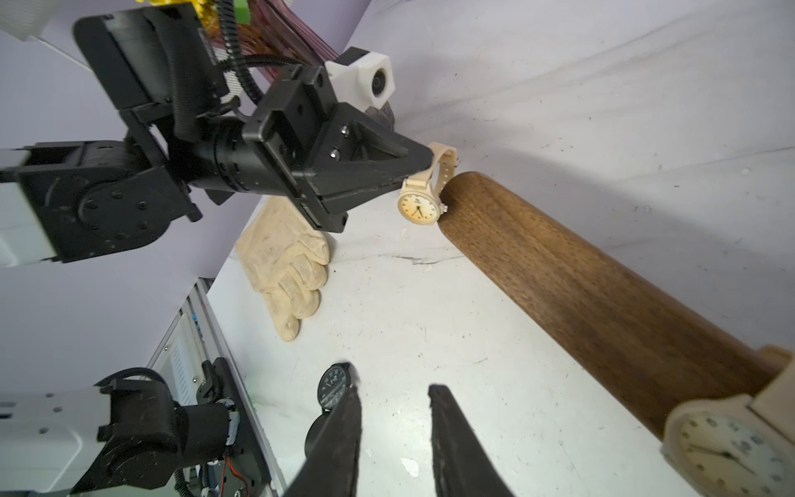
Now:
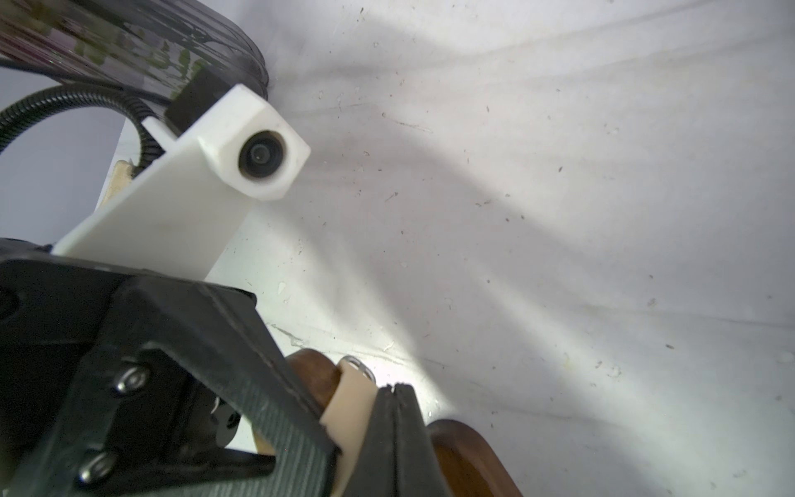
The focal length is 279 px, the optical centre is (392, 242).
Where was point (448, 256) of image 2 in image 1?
[526, 179]
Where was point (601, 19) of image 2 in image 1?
[599, 50]
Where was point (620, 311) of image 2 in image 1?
[642, 177]
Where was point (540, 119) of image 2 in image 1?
[573, 99]
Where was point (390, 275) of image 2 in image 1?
hidden
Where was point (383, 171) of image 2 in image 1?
[476, 146]
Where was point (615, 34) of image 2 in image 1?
[608, 55]
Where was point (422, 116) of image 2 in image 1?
[500, 114]
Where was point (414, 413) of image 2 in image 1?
on the gripper
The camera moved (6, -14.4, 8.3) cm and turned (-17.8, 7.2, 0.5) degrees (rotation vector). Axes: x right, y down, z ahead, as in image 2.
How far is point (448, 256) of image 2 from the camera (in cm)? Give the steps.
Match in image 1: (526, 179)
Lens distortion: small
Without the rotation = (526, 179) rotated by (17.8, -7.2, -0.5) degrees = (498, 83)
Shift in y = 83 - 256 = -173 px
Pixels from centre = 83 - 242 = -159 px
Depth = (focal length * move down - pixels from centre * move ahead) / shift = (279 * (-14.4) - (-159) * 8.3) / (-173) = (-4017.6 - (-1319.7)) / (-173) = -2697.9 / (-173) = 15.6 cm
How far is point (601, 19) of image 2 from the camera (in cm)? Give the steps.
Match in image 1: (599, 50)
Lens distortion: small, but non-square pixels can throw off triangulation
Depth ≈ 13.6 cm
